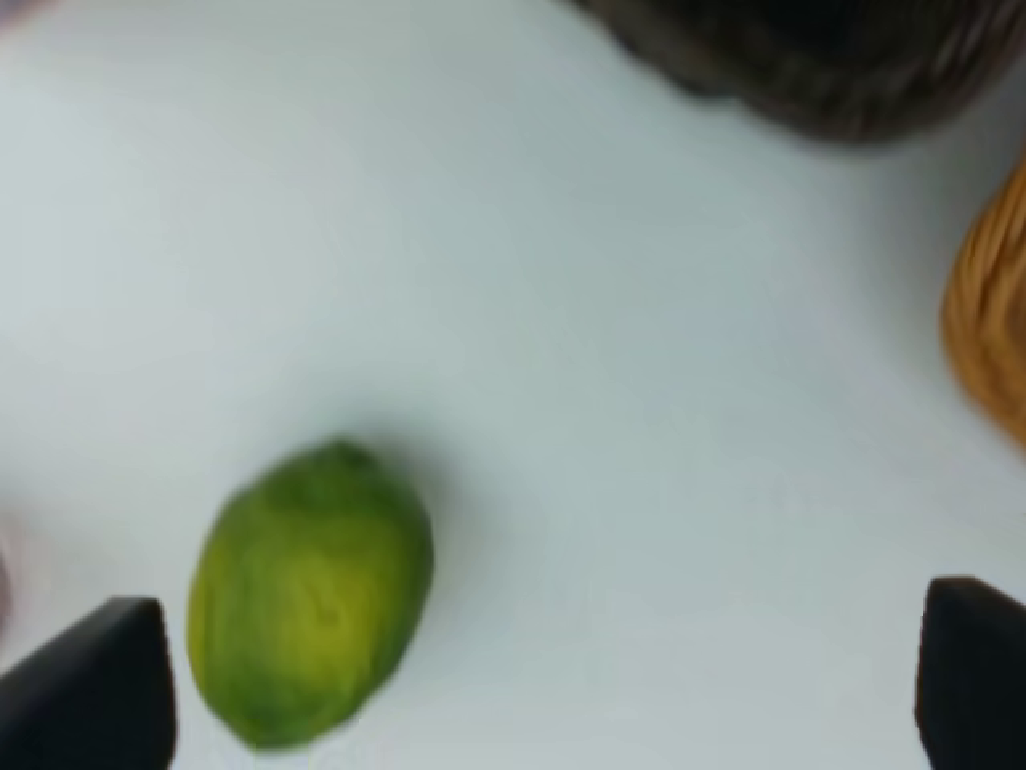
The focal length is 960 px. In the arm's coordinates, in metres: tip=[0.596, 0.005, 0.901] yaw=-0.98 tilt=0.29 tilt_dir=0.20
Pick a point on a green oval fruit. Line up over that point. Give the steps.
Green oval fruit: at (313, 592)
Spot straight below the gripper: (460, 422)
Gap right in the picture ~ -0.039 m
Gap up in the picture ~ -0.031 m
Picture right, in the arm's axes = (cos(yaw), sin(yaw)) = (cos(-0.98), sin(-0.98)) = (0.557, -0.830)
Picture up, in the arm's axes = (-sin(yaw), cos(yaw)) = (0.830, 0.557)
Move = gap right * picture right + gap up * picture up = -0.039 * (0.557, -0.830) + (-0.031) * (0.830, 0.557) = (-0.047, 0.015) m
Target = tip + move = (0.596, 0.005) + (-0.047, 0.015) = (0.549, 0.020) m
Length of the move = sqrt((-0.047)**2 + 0.015**2) = 0.049 m
Lined up already (within 0.02 m)? 0.049 >= 0.02, so no
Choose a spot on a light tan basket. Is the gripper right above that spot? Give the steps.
Light tan basket: at (993, 321)
Spot straight below the gripper: (460, 422)
Gap right in the picture ~ 0.124 m
Gap up in the picture ~ 0.031 m
Picture right, in the arm's axes = (cos(yaw), sin(yaw)) = (cos(-0.98), sin(-0.98)) = (0.557, -0.830)
Picture up, in the arm's axes = (-sin(yaw), cos(yaw)) = (0.830, 0.557)
Move = gap right * picture right + gap up * picture up = 0.124 * (0.557, -0.830) + 0.031 * (0.830, 0.557) = (0.095, -0.086) m
Target = tip + move = (0.596, 0.005) + (0.095, -0.086) = (0.691, -0.081) m
Length of the move = sqrt(0.095**2 + (-0.086)**2) = 0.128 m
Lined up (within 0.02 m)? 0.128 >= 0.02, so no
